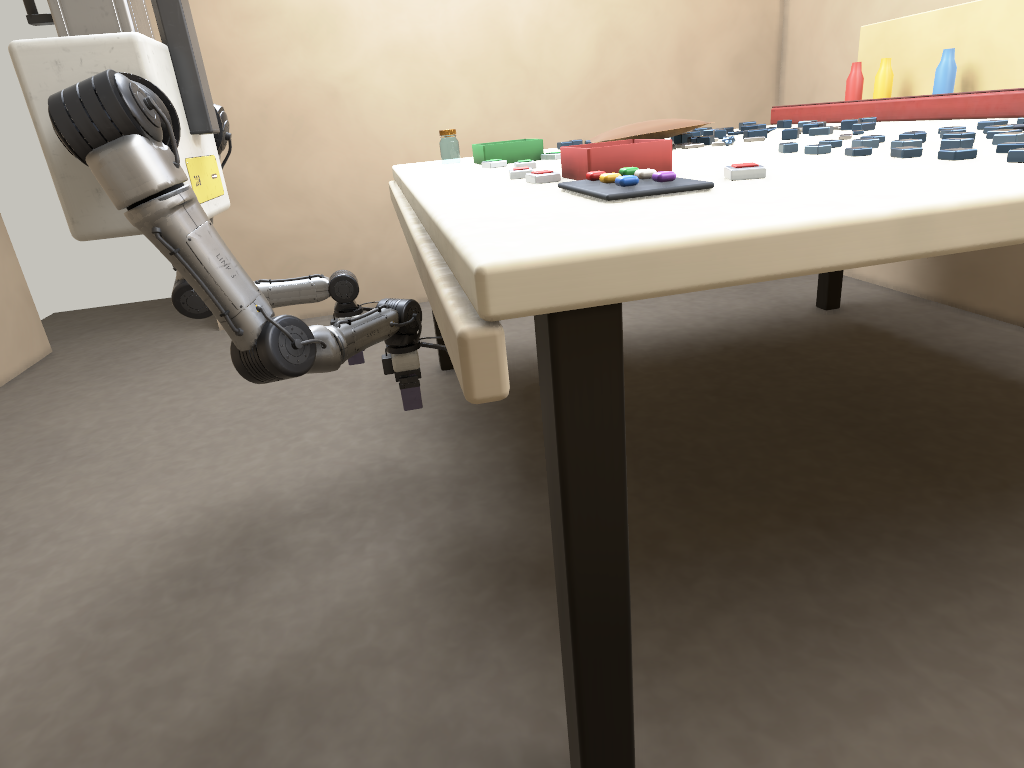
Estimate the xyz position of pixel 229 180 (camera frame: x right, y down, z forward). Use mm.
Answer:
(-1330, -958, 3053)

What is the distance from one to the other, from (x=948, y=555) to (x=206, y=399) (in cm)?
228.5

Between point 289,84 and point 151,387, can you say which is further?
point 289,84

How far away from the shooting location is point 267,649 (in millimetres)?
1172

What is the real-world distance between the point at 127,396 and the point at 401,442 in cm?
130.2

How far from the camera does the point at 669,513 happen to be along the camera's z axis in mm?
1450

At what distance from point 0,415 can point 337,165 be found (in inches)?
68.31

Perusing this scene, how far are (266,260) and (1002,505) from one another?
303.5cm

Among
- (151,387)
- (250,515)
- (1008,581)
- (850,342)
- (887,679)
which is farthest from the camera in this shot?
(151,387)

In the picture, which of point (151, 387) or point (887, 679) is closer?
point (887, 679)

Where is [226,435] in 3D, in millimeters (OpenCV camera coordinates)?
(-910, 164, 2068)

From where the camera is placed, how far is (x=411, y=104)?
3.099 m

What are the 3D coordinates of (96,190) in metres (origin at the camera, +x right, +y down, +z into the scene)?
(-0.612, -0.285, 0.955)

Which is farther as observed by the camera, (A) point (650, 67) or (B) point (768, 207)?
(A) point (650, 67)

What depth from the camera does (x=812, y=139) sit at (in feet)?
4.887

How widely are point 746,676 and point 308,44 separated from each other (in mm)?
3042

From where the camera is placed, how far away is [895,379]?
199.8 cm

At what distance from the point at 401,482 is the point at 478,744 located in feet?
2.689

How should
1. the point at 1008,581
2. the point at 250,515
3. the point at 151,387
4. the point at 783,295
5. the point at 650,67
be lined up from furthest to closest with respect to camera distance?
the point at 650,67 > the point at 783,295 > the point at 151,387 > the point at 250,515 > the point at 1008,581

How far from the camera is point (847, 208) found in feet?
1.920

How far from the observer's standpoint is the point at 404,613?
122.7cm

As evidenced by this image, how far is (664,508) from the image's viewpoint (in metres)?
1.469

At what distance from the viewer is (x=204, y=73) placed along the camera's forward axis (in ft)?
3.514
